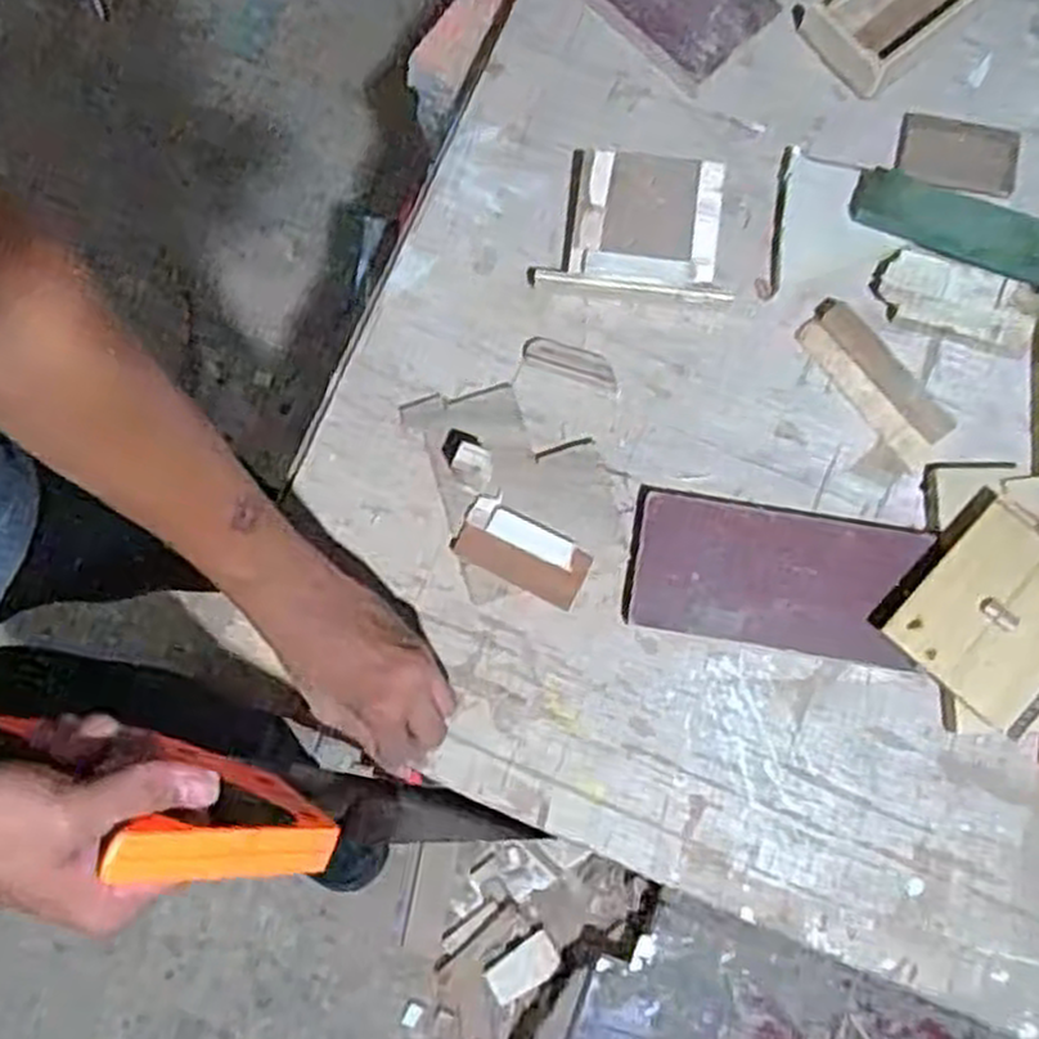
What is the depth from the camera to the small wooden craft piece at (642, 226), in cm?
66.6
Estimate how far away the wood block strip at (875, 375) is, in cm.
65.8
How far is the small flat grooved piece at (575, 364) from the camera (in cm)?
66.1
